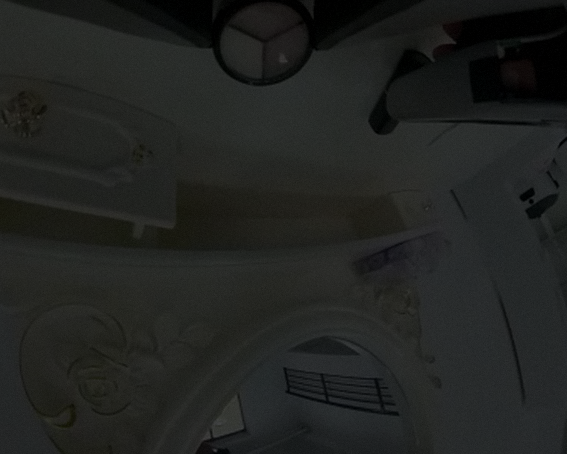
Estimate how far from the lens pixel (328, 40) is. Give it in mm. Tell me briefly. About 74 millimeters from the camera.
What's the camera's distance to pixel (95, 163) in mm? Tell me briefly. Maybe 89 millimeters.
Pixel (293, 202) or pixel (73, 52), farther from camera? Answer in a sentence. That would be pixel (293, 202).
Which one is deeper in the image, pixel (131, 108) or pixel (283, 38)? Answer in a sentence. Pixel (131, 108) is further.
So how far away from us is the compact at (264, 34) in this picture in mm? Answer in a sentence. The depth is 76 millimeters.
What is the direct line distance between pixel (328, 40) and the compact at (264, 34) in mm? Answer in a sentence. That's roughly 29 millimeters.
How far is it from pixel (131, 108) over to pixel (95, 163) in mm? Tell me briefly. About 48 millimeters apart.
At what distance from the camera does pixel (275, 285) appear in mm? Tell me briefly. Roughly 336 millimeters from the viewpoint.
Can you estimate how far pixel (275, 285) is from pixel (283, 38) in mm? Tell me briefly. Estimated: 305 millimeters.
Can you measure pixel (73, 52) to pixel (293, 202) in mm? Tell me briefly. 296 millimeters
